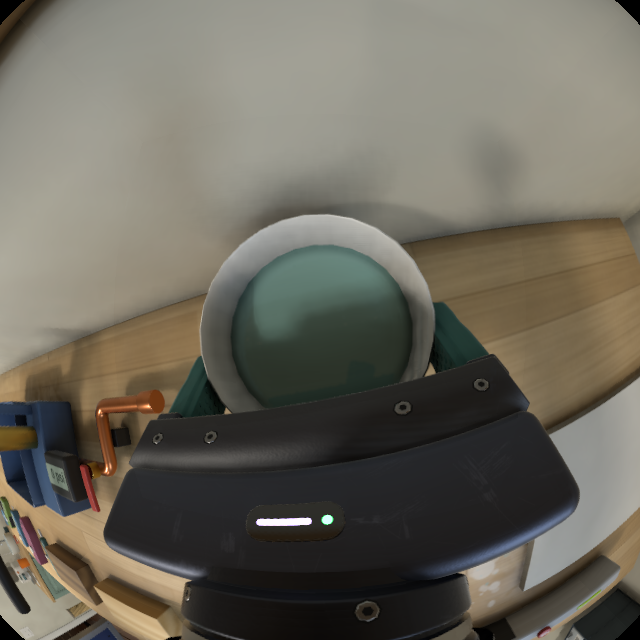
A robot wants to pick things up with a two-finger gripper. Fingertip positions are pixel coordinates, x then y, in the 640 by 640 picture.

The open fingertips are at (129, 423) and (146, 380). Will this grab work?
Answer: Yes

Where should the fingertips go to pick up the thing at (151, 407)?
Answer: [[113, 384], [146, 429]]

